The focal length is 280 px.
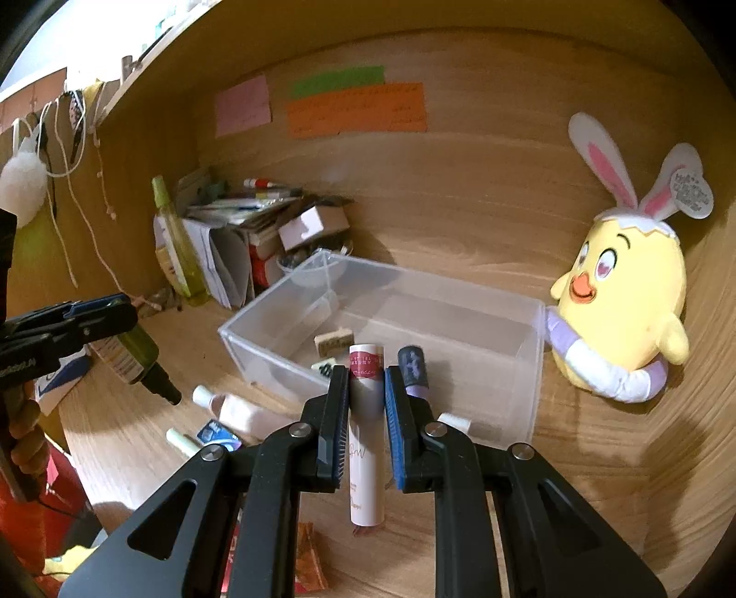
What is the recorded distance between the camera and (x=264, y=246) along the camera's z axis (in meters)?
0.380

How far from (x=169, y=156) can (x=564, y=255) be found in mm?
685

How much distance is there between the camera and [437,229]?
0.354 metres

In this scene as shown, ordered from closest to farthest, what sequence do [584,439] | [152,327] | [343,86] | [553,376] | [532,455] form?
[532,455] → [584,439] → [553,376] → [343,86] → [152,327]

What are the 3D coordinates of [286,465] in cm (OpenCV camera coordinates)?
(-1.9, 4.1, 6.3)

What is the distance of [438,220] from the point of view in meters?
0.346

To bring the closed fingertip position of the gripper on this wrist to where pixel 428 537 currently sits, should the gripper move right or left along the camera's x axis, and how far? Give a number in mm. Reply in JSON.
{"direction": "right", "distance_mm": 46}

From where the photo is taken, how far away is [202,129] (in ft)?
1.375

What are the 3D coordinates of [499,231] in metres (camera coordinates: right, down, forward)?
(0.169, -0.092, 0.314)

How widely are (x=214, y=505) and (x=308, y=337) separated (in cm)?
28.5

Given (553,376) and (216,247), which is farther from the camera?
(216,247)

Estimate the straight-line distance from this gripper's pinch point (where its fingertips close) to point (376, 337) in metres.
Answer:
0.195

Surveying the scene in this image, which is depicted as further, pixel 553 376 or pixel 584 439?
pixel 553 376

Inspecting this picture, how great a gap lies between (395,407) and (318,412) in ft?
0.084

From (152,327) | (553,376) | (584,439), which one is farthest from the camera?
(152,327)

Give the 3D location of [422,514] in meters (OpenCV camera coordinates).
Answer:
(0.044, 0.153, 0.164)

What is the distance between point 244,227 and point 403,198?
21.4cm

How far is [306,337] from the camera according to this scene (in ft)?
1.086

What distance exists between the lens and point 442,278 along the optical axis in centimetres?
27.3

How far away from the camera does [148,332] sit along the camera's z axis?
36.7 centimetres

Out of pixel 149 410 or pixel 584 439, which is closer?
pixel 584 439

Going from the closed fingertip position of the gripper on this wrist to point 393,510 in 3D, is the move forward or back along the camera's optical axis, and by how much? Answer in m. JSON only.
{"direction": "forward", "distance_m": 0.041}

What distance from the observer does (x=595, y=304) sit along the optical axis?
178 millimetres

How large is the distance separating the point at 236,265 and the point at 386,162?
24.8cm

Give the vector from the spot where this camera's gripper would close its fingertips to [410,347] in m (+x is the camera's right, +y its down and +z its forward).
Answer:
(0.044, 0.003, 0.132)

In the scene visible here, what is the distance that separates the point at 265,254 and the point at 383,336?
0.680 feet

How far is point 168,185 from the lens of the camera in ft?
1.403
